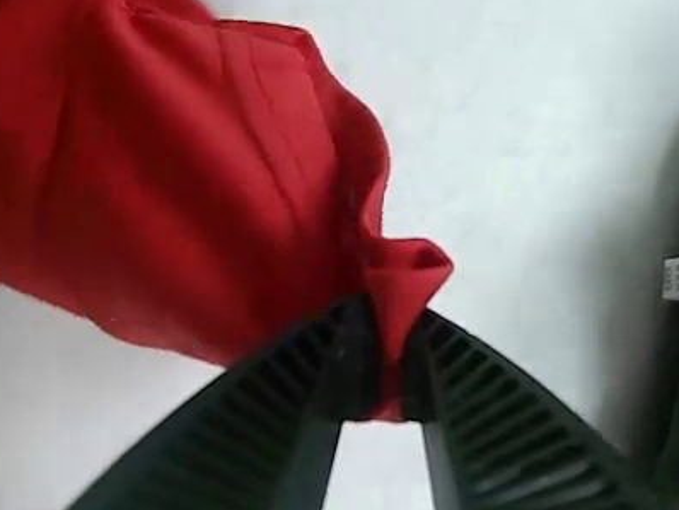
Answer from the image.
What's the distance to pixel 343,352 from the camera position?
The depth is 123 mm.
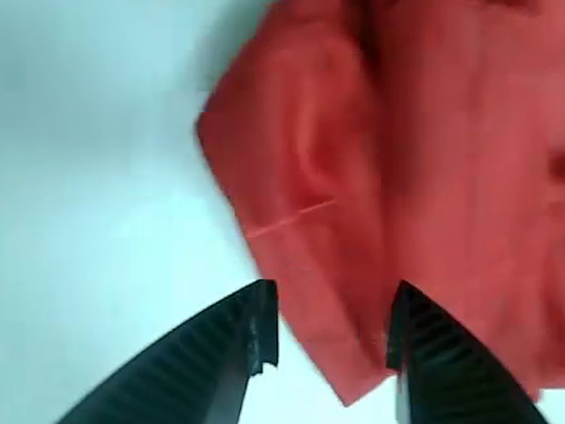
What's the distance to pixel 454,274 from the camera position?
The depth is 170 mm.
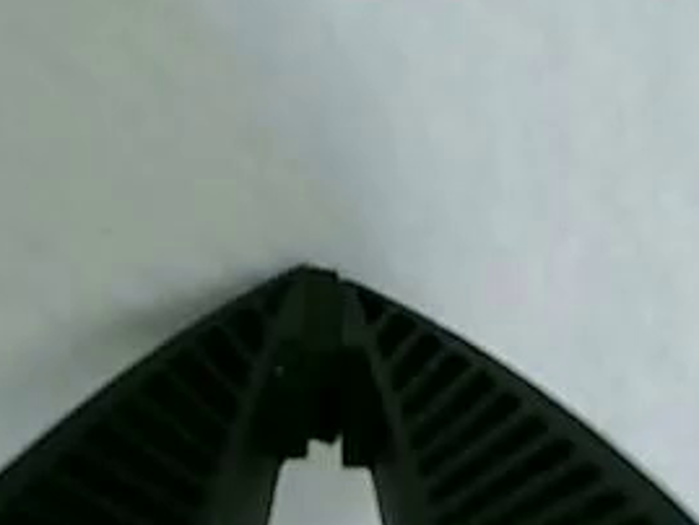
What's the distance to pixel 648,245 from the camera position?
The depth is 127 mm.
